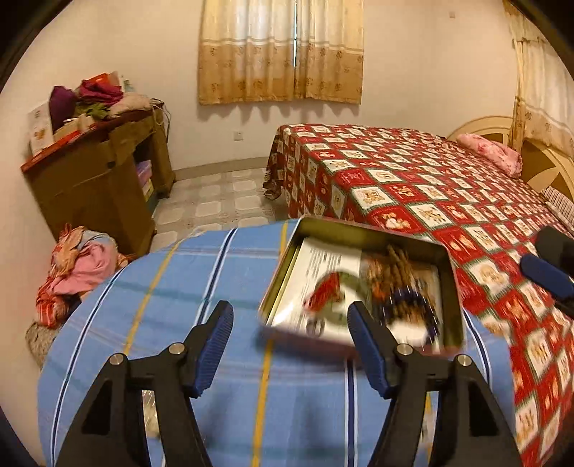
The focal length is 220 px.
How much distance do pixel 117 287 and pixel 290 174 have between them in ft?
3.002

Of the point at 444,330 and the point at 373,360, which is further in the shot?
the point at 444,330

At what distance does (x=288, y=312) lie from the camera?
8.90 inches

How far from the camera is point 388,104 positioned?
183.1cm

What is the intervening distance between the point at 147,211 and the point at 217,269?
118.0cm

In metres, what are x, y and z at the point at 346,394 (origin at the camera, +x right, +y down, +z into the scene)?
(0.052, 0.133, 0.164)

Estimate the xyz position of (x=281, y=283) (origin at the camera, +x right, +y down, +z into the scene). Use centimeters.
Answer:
(-0.9, 3.8, 23.9)

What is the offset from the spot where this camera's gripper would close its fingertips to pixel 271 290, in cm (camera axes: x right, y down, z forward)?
(-1.7, 0.6, 7.9)

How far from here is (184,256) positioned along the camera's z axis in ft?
0.928

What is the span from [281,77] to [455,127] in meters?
1.803

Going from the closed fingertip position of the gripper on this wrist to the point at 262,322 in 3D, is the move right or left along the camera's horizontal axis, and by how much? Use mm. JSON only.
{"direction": "left", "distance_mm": 23}

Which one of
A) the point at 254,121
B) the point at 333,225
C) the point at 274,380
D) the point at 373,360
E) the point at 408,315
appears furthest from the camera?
the point at 254,121

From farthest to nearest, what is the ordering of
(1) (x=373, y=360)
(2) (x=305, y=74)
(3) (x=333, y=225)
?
(2) (x=305, y=74), (3) (x=333, y=225), (1) (x=373, y=360)

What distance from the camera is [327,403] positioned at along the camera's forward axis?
15.9cm

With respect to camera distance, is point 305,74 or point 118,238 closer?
point 118,238

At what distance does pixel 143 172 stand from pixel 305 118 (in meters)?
1.490

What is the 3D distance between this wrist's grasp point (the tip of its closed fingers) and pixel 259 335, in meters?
0.103

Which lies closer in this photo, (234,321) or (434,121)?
(234,321)

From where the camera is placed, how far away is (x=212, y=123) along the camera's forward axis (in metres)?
1.652

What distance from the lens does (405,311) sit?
0.205 meters

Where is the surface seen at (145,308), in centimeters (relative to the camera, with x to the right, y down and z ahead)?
(-17.3, 7.3, 21.8)

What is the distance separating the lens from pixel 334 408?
15.5 centimetres

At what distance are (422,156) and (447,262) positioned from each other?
808mm

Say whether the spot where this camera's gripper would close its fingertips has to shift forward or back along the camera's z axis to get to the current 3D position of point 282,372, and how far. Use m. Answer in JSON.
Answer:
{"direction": "forward", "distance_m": 0.053}

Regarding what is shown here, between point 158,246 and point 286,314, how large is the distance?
1246mm

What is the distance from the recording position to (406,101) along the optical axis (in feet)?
5.948

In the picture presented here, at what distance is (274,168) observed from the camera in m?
1.295
